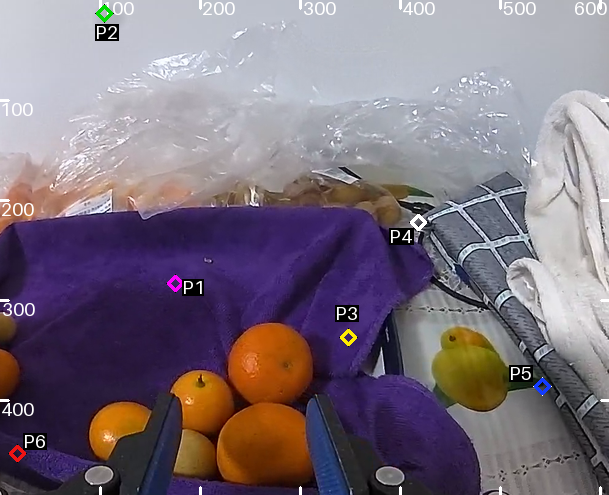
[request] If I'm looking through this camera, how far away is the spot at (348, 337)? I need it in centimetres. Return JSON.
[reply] {"result_cm": 19.6}
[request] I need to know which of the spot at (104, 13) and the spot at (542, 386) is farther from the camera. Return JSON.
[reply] {"result": "spot at (104, 13)"}
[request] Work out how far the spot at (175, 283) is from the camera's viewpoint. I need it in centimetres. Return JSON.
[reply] {"result_cm": 25.5}
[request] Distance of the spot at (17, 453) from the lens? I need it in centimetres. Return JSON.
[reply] {"result_cm": 11.2}
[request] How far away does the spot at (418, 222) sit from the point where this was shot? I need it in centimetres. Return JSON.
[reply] {"result_cm": 29.7}
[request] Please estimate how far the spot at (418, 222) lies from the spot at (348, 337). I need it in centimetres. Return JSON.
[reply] {"result_cm": 14.0}
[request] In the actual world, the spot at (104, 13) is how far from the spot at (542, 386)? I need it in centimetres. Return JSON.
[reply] {"result_cm": 47.2}
